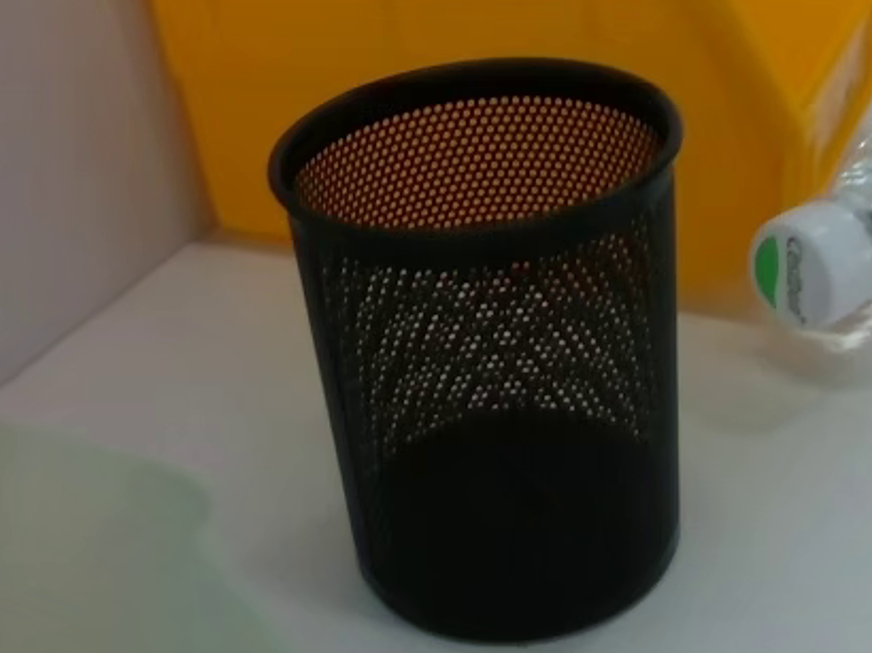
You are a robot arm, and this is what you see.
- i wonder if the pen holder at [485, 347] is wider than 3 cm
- Yes.
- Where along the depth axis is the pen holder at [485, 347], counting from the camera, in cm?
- Relative to the camera, the pen holder at [485, 347] sits at a depth of 24.9 cm.
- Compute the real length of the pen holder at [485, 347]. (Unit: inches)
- A ruler laid along the pen holder at [485, 347] would read about 5.1 in.
